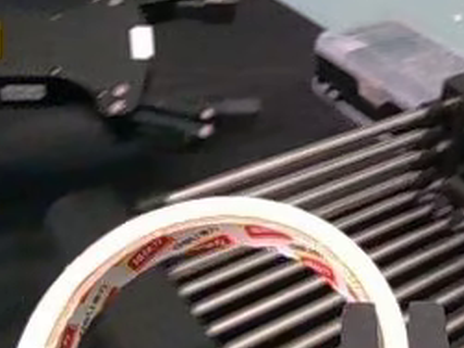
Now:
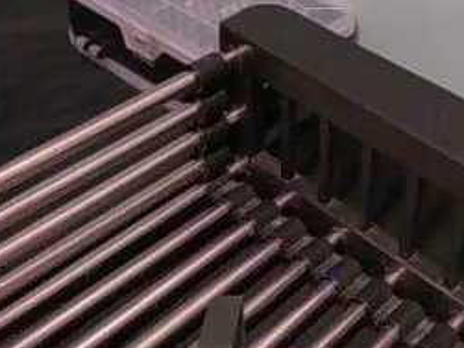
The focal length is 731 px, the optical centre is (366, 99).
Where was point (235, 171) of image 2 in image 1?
[435, 187]
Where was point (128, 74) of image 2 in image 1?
[355, 113]
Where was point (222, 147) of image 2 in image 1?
[431, 166]
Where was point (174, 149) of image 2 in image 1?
[401, 160]
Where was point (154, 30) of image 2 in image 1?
[384, 83]
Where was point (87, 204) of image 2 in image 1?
[346, 184]
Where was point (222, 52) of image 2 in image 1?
[443, 100]
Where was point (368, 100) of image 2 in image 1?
out of view
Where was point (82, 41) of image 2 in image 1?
[324, 87]
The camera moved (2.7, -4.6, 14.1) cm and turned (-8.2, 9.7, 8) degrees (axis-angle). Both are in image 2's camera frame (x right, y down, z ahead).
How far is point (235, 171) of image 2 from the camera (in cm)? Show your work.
Match in image 1: (435, 187)
Lens distortion: small
Corrected for the turn = (435, 187) rotated by (8.2, -9.7, -8) degrees = (315, 80)
Parallax in y = 80 − 171 = -91 px
Pixels from centre = 80 − 99 = -19 px
Depth = (focal length × move down − pixels from centre × move ahead) / parallax = (731 × (-4.6) − (-19) × 14.1) / (-91) = (-3362.6 − (-267.9)) / (-91) = -3094.7 / (-91) = 34.0 cm
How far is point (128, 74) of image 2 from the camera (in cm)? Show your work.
Match in image 1: (355, 113)
Lens distortion: small
Corrected for the turn = (355, 113) rotated by (8.2, -9.7, -8) degrees = (224, 18)
Parallax in x = 224 − 128 = 96 px
Pixels from centre = 224 − 366 = -142 px
Depth = (focal length × move right − pixels from centre × move ahead) / parallax = (731 × 2.7 − (-142) × 14.1) / 96 = (1973.7 − (-2002.2)) / 96 = 3975.9 / 96 = 41.4 cm
